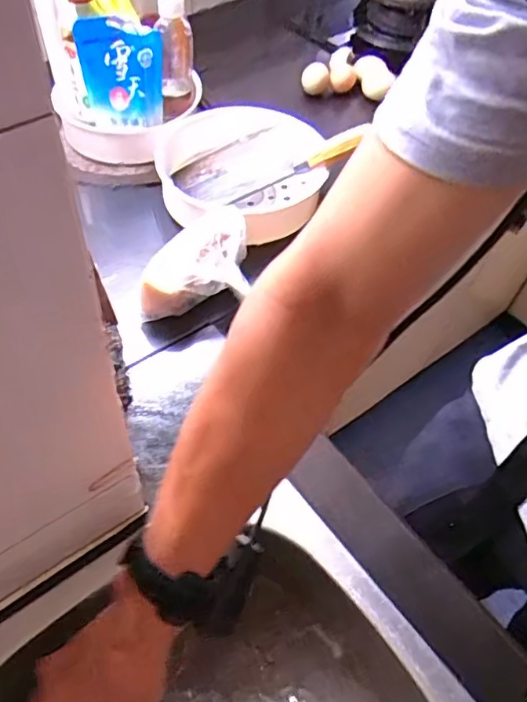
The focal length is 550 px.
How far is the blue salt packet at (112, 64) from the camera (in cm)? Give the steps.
Edges: (116, 16), (116, 125)
Actual span ≈ 14.2 cm
Span in the image = 125 - 16 = 109 px
Distance from the camera = focal length * actual span / span in the image = 550 * 14.2 / 109 = 71.7 cm
